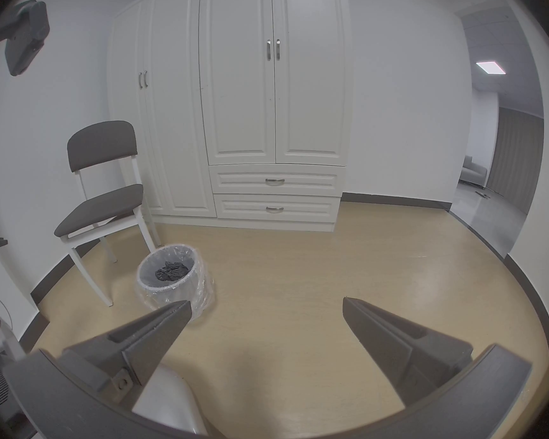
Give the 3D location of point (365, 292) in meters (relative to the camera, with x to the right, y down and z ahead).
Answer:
(0.417, 0.329, 0.664)

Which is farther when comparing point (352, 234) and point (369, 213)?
point (369, 213)

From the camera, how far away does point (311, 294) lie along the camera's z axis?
2.219 feet

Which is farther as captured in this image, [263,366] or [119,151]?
[119,151]

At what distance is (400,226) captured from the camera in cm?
114.1

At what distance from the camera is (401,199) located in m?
1.452

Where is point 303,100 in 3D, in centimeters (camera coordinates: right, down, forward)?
(15.0, -59.1, 71.0)

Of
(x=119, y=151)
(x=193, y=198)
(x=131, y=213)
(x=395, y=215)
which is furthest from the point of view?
(x=395, y=215)

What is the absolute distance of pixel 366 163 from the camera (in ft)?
4.373

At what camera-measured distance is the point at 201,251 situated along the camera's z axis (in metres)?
0.909

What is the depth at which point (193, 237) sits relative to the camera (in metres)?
1.030

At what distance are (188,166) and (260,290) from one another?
2.734ft

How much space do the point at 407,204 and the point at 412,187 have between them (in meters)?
0.187

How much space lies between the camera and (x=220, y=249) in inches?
36.70

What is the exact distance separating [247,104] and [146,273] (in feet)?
2.909

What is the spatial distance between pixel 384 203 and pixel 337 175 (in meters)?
0.986

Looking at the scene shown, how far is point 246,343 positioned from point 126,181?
137.2 centimetres

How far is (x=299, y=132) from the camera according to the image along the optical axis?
0.795 metres

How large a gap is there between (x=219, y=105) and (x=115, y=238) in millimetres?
1237

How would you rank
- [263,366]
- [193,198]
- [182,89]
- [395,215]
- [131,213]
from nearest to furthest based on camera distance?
[263,366], [131,213], [182,89], [193,198], [395,215]

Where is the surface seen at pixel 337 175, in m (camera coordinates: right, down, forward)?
(0.354, -0.245, 0.881)

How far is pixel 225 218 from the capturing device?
1.104 metres
